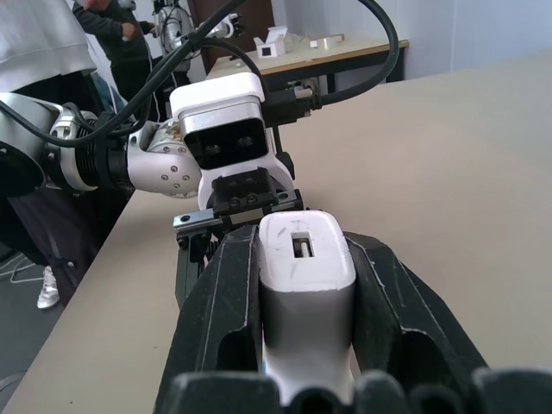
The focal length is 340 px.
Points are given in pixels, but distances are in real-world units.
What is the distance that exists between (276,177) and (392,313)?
0.547 feet

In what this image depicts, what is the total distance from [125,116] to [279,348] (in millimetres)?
175

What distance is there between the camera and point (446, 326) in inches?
2.40

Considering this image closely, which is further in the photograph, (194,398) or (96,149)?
(96,149)

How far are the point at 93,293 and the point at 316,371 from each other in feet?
0.767

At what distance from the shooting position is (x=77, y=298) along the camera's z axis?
259 millimetres

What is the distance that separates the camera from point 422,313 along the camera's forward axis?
6.2 centimetres

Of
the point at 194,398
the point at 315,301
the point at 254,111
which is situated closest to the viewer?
the point at 194,398

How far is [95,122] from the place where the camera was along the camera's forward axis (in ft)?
0.945

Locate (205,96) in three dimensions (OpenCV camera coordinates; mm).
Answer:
(-34, -56, 173)

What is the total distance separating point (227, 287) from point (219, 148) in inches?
5.35

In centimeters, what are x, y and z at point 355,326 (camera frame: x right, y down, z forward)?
(1.9, 2.7, 7.7)

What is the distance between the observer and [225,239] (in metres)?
0.084

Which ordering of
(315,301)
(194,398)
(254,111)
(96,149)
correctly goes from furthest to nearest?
(96,149) > (254,111) > (315,301) > (194,398)

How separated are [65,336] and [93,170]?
0.438 feet

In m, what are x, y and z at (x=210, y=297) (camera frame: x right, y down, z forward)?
(-0.011, 0.017, 0.063)

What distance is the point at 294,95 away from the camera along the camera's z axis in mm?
204

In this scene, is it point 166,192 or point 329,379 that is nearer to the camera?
point 329,379

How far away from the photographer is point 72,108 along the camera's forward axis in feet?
0.947

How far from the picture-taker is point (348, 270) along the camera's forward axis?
0.076 metres

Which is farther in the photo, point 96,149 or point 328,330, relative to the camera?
point 96,149

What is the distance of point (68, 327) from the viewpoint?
9.13 inches

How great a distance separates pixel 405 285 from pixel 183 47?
0.181m
